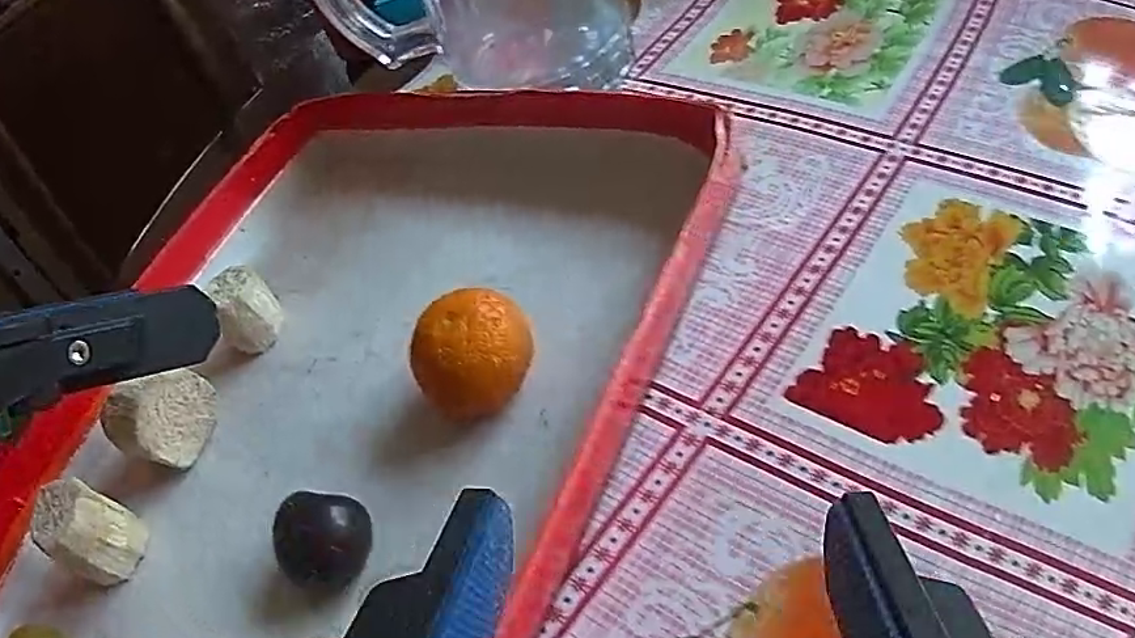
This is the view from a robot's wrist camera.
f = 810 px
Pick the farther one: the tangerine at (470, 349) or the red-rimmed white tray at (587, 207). I'd go with the red-rimmed white tray.
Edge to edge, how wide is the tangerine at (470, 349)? Close to 3.5 cm.
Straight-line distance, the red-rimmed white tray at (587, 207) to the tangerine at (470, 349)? It's about 8.0 cm.
